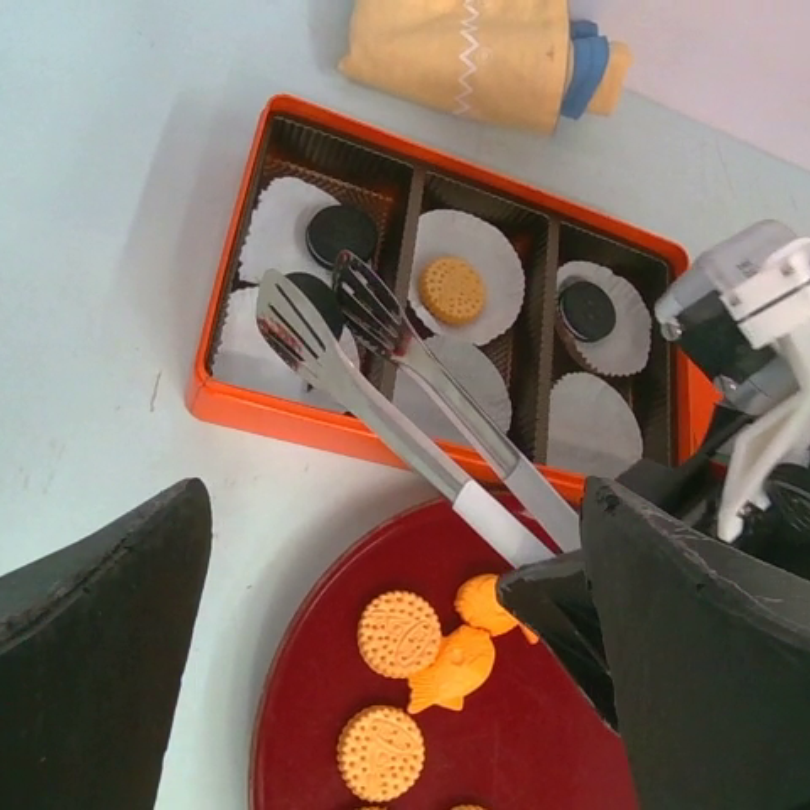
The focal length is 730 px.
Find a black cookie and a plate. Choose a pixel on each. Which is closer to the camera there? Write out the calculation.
Black cookie: pixel (341, 228), depth ≈ 48.1 cm
Plate: pixel (525, 751), depth ≈ 43.2 cm
Depths: 43.2 < 48.1
Answer: plate
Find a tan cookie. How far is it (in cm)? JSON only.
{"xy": [449, 282], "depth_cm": 49.8}
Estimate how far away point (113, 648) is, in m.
0.098
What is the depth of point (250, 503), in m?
0.421
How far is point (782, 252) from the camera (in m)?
0.178
